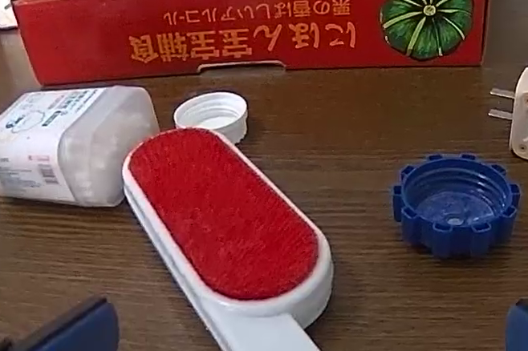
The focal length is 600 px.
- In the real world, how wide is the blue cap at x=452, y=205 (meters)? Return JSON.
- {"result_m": 0.054}
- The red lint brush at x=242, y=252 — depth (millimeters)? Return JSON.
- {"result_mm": 217}
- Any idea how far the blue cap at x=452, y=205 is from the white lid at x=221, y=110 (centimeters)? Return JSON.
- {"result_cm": 14.0}
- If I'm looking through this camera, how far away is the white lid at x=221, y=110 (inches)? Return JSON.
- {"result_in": 12.9}
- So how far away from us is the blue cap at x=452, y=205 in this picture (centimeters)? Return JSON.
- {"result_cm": 26.0}
